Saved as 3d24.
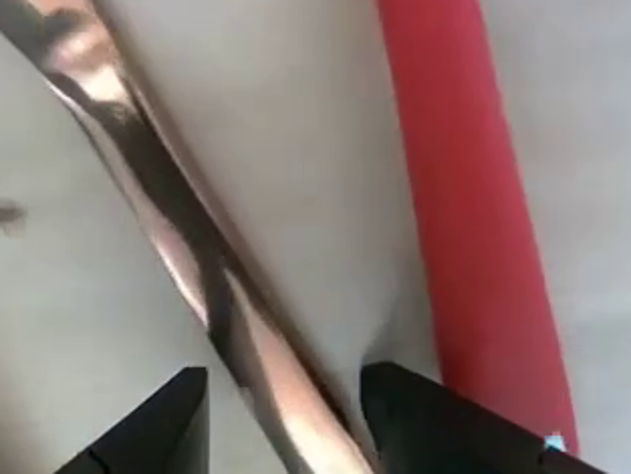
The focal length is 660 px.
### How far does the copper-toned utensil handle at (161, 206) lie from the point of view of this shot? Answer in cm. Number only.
9.1

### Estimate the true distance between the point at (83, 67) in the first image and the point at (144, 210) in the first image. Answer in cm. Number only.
2.1

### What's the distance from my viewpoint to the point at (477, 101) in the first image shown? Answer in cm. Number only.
7.9

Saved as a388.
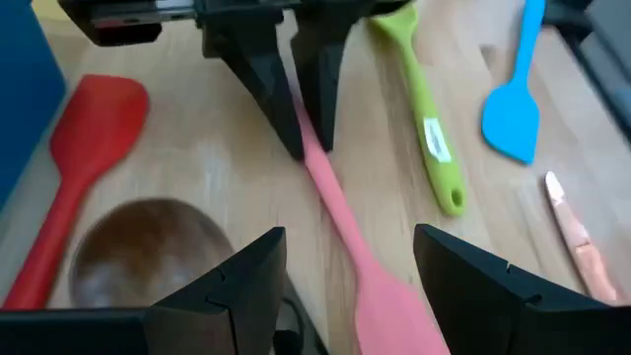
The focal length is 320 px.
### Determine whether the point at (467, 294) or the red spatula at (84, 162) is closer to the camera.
point at (467, 294)

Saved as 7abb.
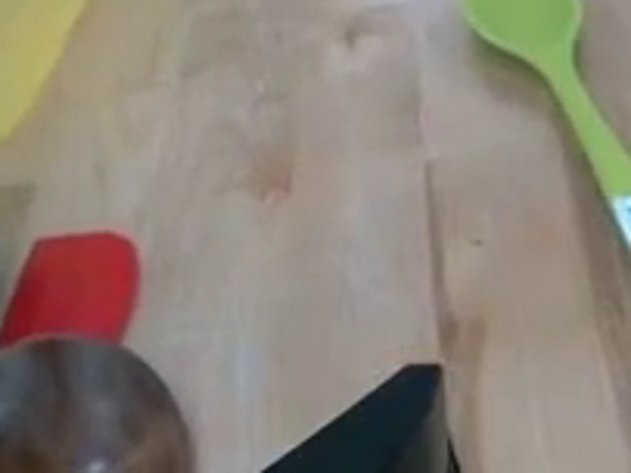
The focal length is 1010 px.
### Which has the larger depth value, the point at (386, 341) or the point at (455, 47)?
point at (455, 47)

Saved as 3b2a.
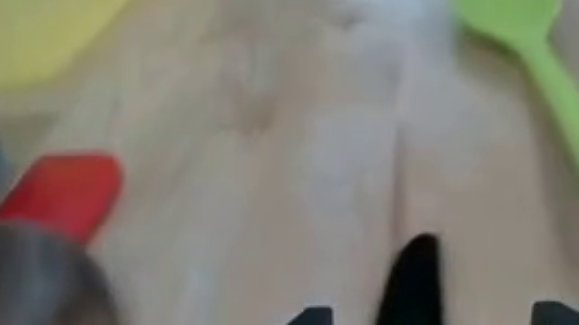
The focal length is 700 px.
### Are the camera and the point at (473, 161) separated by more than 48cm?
No

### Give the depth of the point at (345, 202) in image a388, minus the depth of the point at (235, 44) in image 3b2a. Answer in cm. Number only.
-16.1

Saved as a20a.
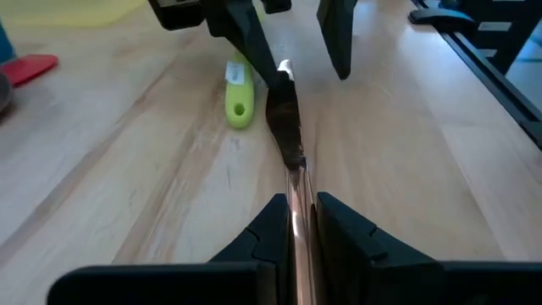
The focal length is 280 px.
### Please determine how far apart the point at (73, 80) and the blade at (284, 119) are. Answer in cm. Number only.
16.1

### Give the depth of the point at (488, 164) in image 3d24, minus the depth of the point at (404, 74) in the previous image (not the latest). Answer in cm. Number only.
-19.9

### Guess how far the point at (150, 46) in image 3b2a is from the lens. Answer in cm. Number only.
33.8

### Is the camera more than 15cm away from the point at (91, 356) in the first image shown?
No

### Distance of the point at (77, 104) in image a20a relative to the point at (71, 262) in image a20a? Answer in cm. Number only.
11.8

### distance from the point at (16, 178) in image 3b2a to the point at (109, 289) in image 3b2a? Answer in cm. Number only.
8.9

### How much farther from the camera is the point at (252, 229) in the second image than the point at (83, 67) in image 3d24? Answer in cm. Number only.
7.0

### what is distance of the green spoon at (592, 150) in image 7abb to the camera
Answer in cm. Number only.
31.8

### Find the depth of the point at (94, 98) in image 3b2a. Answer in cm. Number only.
30.6

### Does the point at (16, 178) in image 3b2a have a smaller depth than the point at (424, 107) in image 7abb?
Yes

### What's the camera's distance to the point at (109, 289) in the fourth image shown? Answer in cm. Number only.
19.9

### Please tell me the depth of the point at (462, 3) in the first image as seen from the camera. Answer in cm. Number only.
7.5

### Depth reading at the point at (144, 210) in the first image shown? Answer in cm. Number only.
9.2

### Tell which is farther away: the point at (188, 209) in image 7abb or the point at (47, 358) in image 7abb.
point at (188, 209) in image 7abb

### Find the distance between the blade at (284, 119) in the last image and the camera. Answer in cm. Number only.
14.7

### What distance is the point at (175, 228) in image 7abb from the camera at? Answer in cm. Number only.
35.5

